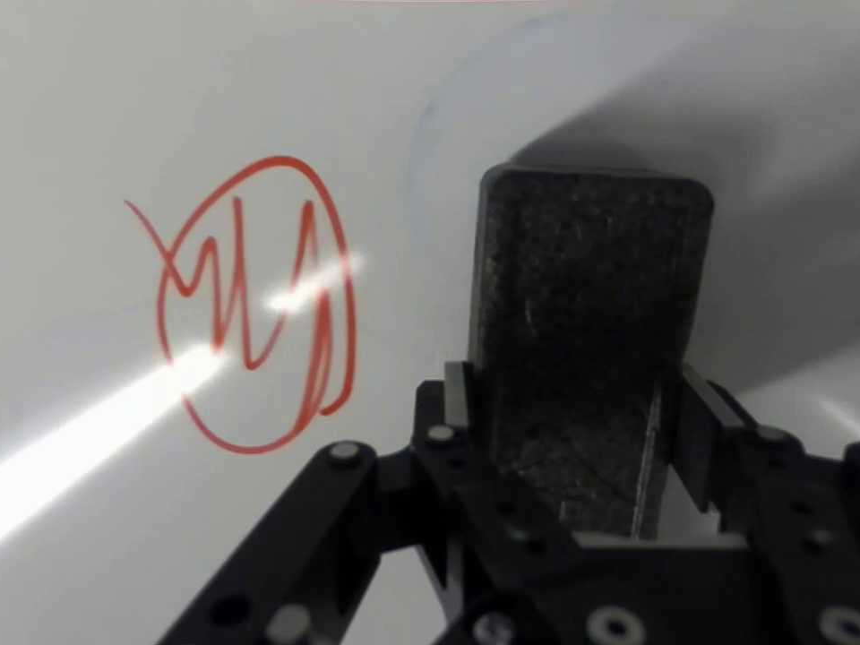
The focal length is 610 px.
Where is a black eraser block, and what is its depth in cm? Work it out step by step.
Position in the image: (590, 234)
Endpoints: (471, 335), (681, 358)
Apparent size = √((681 - 471)² + (358 - 335)²) = 211 px
Physical size ≈ 5.0 cm
Distance from the camera = focal length · physical size / apparent size = 610 · 5.0 / 211 = 14.5 cm
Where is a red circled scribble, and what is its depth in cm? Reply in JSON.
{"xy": [172, 279], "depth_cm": 18.2}
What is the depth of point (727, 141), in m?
0.152
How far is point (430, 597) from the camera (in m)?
0.202
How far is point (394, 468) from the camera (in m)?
0.122
